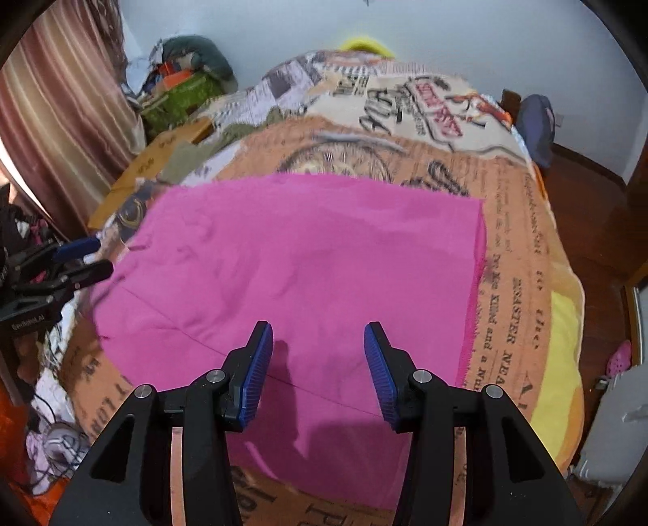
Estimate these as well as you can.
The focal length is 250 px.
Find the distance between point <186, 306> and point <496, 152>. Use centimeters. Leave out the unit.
40.8
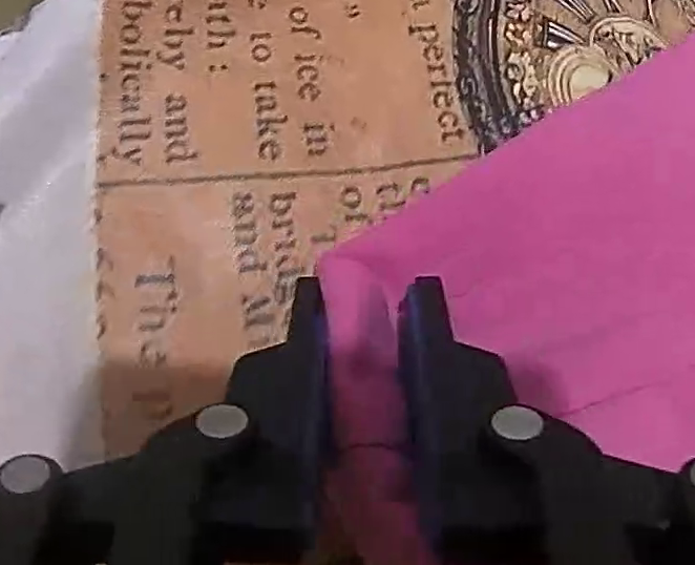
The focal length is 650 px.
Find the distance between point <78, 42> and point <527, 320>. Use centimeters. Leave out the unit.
12.3
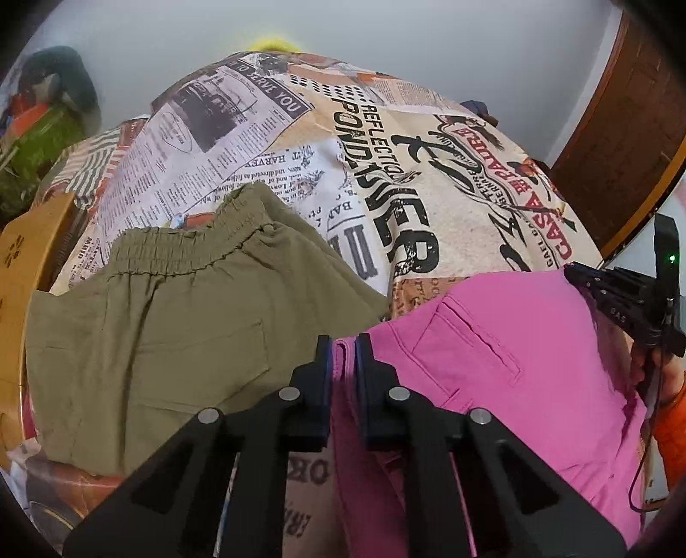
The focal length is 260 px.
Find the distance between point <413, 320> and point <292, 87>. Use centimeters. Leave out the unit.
34.0
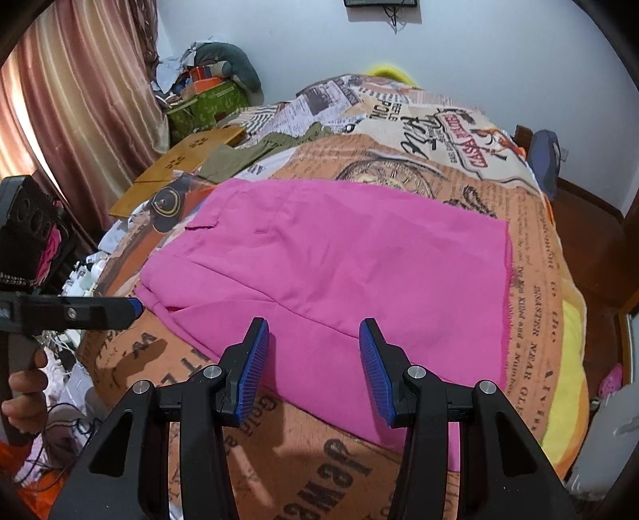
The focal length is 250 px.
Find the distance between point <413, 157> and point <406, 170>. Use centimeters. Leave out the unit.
5.6
